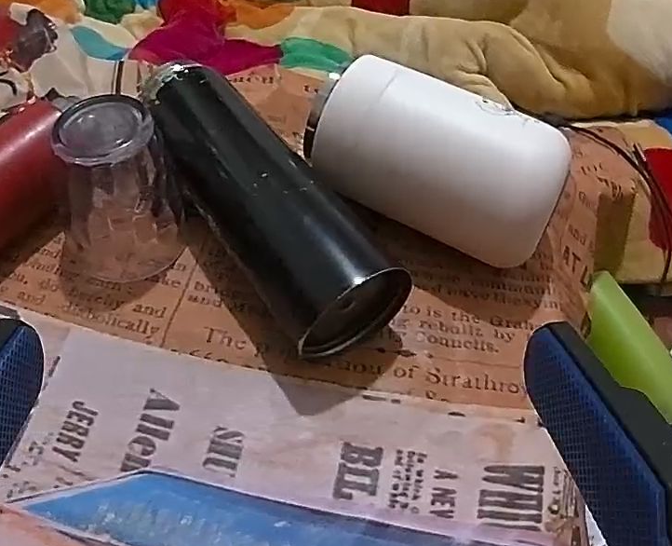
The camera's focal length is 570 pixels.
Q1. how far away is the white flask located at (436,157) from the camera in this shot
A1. 281 millimetres

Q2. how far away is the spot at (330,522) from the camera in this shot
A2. 234 millimetres

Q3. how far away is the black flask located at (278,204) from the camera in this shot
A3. 263 millimetres

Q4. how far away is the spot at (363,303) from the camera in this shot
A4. 261 millimetres

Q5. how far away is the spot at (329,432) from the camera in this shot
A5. 261 millimetres

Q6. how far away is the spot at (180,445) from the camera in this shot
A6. 250 millimetres

